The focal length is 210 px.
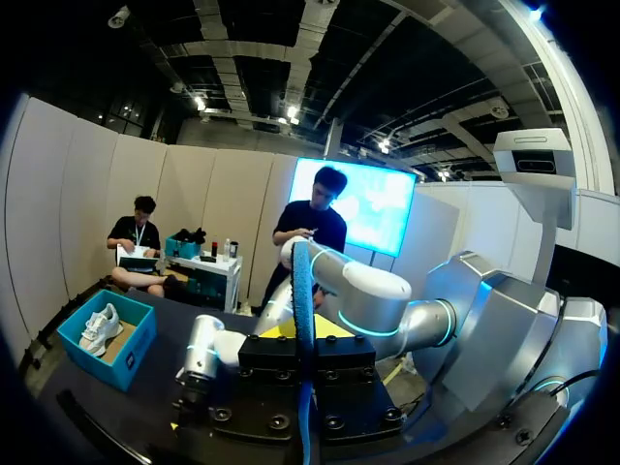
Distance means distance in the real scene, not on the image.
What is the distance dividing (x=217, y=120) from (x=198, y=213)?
5.789m

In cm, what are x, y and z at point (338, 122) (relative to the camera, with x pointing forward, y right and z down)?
(537.4, 90.6, -341.6)

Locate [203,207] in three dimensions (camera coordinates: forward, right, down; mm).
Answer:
(2190, -1234, -350)

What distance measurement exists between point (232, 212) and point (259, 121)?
16.600 ft

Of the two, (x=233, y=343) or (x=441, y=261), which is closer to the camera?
(x=233, y=343)

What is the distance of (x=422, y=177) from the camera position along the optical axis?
21.801 feet

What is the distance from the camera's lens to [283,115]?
18.305ft

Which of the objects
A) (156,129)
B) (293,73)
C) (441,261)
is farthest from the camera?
(156,129)

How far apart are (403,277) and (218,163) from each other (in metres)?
2.625

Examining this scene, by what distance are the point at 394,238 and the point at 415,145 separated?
5.956 meters

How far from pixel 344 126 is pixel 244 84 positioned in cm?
327.5

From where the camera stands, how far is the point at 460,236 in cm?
208.6

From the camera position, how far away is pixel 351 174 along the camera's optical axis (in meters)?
1.568

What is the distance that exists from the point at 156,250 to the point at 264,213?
1220mm

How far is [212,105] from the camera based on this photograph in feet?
16.844

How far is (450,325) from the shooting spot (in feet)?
1.198

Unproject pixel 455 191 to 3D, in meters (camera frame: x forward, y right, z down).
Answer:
(2.303, 2.095, -0.653)

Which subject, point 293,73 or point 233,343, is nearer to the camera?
point 233,343

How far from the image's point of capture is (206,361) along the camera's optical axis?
1.370ft

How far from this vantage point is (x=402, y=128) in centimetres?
480.7

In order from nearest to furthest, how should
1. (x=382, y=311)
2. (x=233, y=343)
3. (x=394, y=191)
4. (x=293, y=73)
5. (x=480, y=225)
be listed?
1. (x=382, y=311)
2. (x=233, y=343)
3. (x=394, y=191)
4. (x=480, y=225)
5. (x=293, y=73)

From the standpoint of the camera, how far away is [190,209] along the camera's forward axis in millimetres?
2192

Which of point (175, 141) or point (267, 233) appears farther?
point (175, 141)
